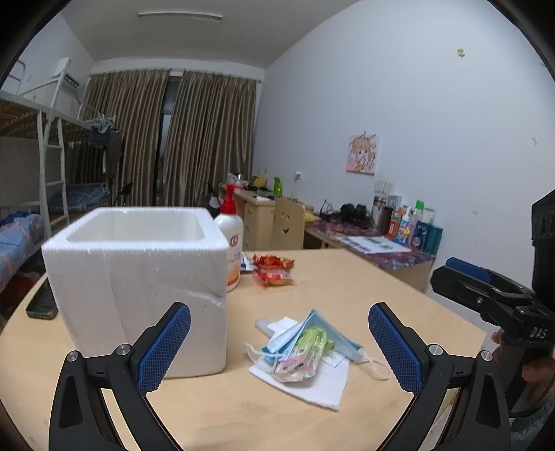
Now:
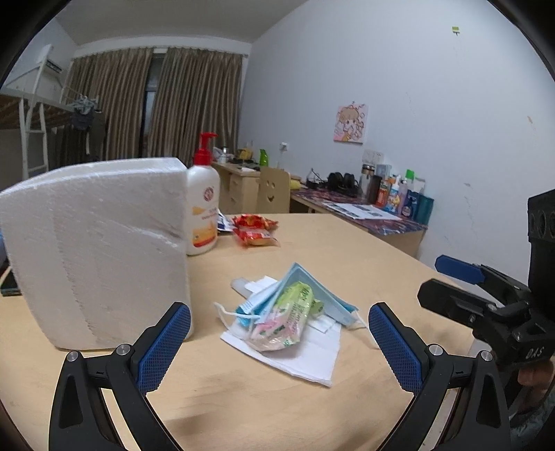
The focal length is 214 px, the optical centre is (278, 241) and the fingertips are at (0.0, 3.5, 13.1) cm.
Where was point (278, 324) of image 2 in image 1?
[298, 361]
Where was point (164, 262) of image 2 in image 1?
[210, 317]
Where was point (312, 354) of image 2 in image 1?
[324, 384]
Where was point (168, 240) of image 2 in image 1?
[213, 300]
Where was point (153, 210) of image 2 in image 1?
[202, 278]
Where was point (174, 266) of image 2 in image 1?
[218, 322]
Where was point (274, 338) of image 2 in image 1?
[295, 372]
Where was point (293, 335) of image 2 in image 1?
[310, 370]
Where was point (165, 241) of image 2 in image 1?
[212, 301]
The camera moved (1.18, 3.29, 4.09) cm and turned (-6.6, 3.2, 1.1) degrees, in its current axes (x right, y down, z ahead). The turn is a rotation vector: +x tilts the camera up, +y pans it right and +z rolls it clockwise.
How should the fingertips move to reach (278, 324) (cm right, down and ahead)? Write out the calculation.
In image 1: (298, 361)
Lens distortion: too large to triangulate
Depth ≈ 17.9 cm
Right of the camera ≈ 0.0 cm
Down from the camera ≈ 7.3 cm
Offset = (right, down, depth) - fingertips = (0.0, 7.3, 17.9) - (0.0, 3.5, 13.1) = (0.0, 3.8, 4.8) cm
Is that point where the fingertips would close? no
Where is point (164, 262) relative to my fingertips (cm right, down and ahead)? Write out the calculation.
In image 1: (210, 317)
Lens distortion: too large to triangulate
Depth ≈ 14.1 cm
Right of the camera ≈ -8.4 cm
Down from the camera ≈ 1.6 cm
Offset = (right, down, depth) - fingertips = (-8.4, 1.6, 14.1) - (0.0, 3.5, 13.1) = (-8.4, -1.9, 1.0) cm
Is that point where the fingertips would close? no
